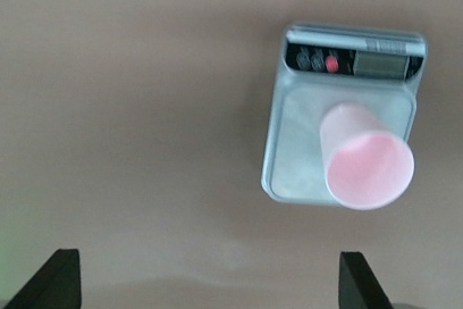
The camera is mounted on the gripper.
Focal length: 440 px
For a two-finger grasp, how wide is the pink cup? 3.9 inches.
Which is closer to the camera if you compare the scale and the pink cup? The pink cup.
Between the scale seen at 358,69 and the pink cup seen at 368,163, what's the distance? 4.2 inches.
